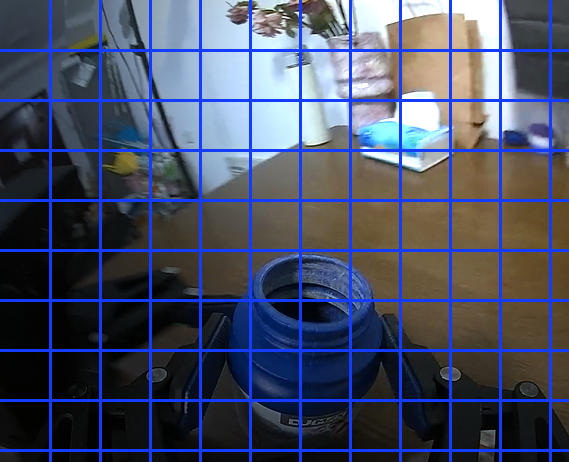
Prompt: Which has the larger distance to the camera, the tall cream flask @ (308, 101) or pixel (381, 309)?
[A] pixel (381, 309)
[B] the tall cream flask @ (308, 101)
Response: [B]

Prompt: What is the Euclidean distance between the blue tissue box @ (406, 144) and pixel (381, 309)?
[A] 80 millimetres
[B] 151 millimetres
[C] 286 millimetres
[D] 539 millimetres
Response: [C]

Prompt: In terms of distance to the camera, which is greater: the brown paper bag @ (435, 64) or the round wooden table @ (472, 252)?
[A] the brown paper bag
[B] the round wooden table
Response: [A]

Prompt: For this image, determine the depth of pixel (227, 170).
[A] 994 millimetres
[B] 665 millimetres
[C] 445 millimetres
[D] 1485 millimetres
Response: [D]

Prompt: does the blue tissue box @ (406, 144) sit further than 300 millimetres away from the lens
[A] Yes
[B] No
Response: [A]

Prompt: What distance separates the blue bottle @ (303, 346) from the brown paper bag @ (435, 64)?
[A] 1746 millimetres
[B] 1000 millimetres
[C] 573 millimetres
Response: [C]

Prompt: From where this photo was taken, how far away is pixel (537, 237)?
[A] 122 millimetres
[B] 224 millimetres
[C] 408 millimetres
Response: [B]

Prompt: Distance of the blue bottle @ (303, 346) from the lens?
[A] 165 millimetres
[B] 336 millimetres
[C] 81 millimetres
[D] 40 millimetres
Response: [C]

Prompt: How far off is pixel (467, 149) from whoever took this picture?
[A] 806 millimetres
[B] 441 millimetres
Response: [B]

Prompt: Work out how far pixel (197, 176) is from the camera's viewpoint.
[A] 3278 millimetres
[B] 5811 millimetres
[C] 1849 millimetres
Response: [C]

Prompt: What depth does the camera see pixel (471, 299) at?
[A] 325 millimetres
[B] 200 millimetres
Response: [B]

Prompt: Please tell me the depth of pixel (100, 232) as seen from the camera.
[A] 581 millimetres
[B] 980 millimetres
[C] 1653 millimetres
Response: [B]

